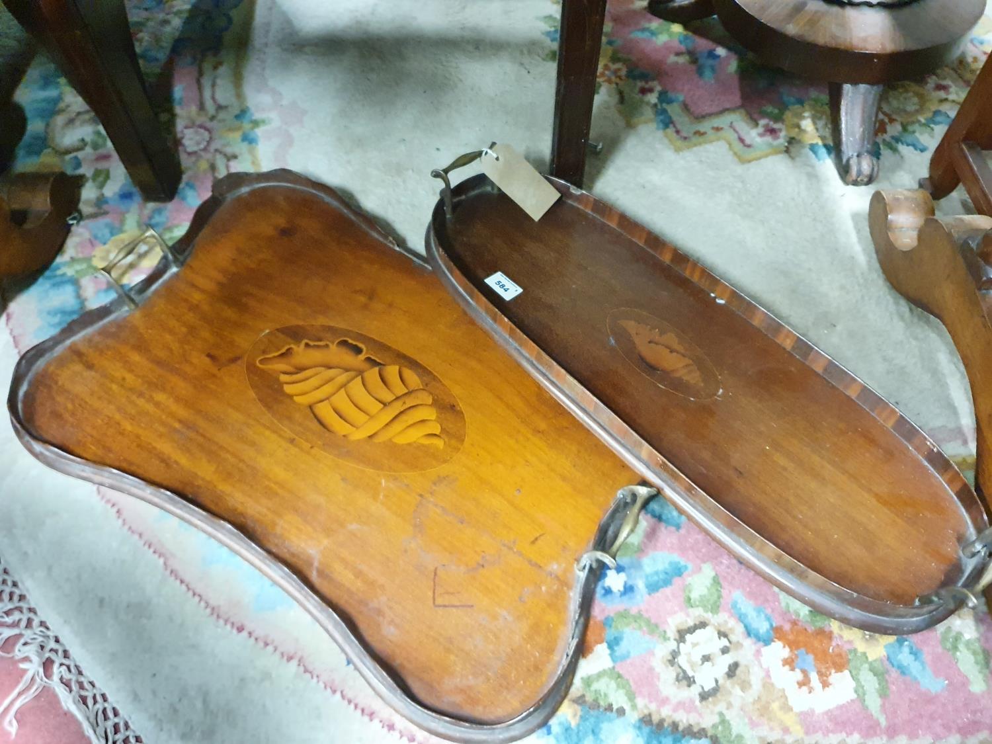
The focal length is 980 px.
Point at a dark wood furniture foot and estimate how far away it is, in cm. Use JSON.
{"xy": [855, 130], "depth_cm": 92.6}
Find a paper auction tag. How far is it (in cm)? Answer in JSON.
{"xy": [519, 180], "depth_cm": 81.7}
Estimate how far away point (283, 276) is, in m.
0.798
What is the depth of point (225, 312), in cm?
77.7
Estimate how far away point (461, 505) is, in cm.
70.0
